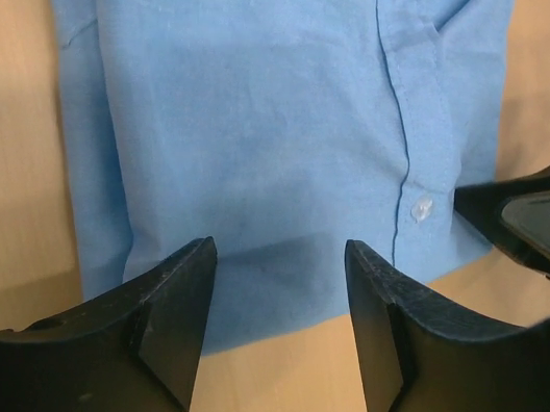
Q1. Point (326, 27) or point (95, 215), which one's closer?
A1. point (95, 215)

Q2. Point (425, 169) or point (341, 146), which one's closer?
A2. point (341, 146)

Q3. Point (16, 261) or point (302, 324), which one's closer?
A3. point (16, 261)

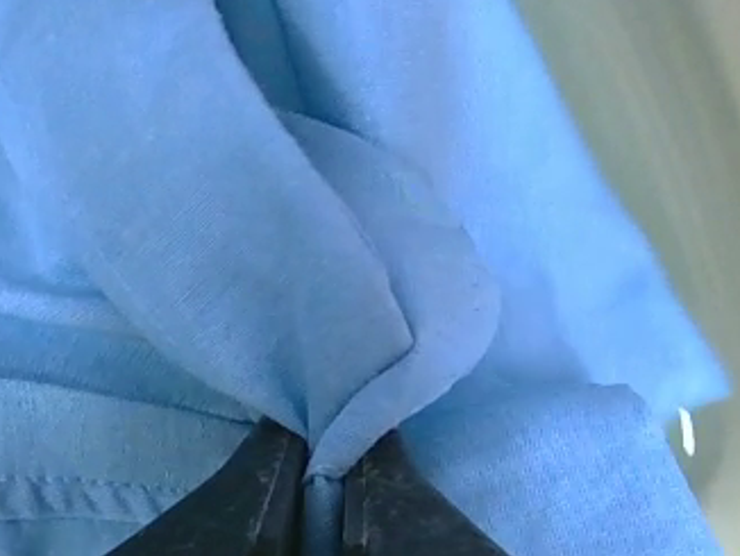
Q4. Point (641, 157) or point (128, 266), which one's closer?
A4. point (128, 266)

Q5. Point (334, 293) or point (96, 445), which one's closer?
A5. point (334, 293)

